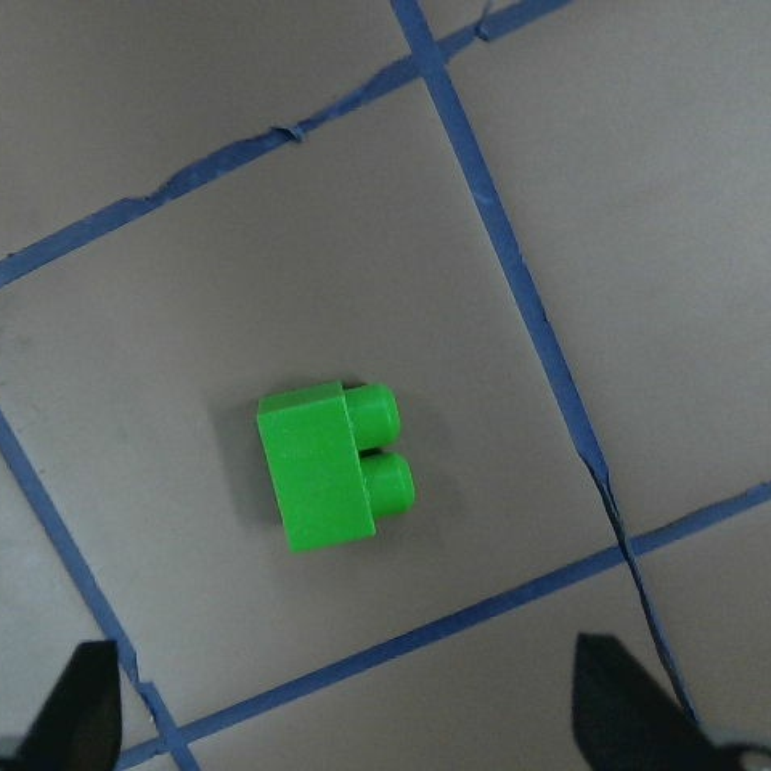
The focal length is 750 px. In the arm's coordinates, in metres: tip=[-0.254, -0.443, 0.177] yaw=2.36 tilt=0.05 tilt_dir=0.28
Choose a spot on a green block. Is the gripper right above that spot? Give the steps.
Green block: at (325, 466)
Spot straight below the gripper: (325, 468)
Gap right in the image: about 0.000 m
Gap up in the image: about 0.001 m
Image right, in the arm's axes = (cos(yaw), sin(yaw)) = (cos(2.36), sin(2.36)) = (-0.710, 0.704)
Image up, in the arm's axes = (-sin(yaw), cos(yaw)) = (-0.704, -0.710)
Move = gap right * image right + gap up * image up = 0.000 * (-0.710, 0.704) + 0.001 * (-0.704, -0.710) = (-0.001, -0.001) m
Goal = tip + move = (-0.254, -0.443) + (-0.001, -0.001) = (-0.255, -0.444) m
Distance to move = sqrt((-0.001)^2 + (-0.001)^2) = 0.001 m
Lined up (within 0.02 m)? 0.001 < 0.02, so yes
